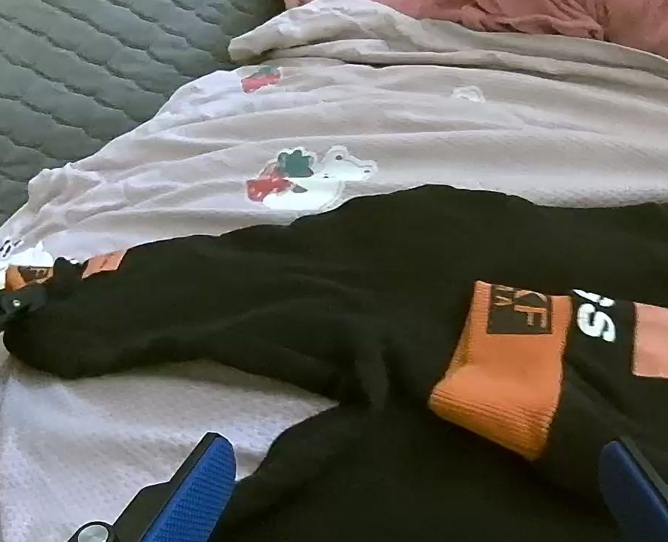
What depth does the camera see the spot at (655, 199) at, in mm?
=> about 249 millimeters
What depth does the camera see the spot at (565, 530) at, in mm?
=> about 127 millimeters
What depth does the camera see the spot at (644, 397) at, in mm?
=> about 157 millimeters
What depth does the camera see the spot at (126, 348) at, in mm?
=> about 232 millimeters
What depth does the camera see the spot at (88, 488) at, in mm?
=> about 178 millimeters
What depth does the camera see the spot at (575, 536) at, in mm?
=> about 124 millimeters
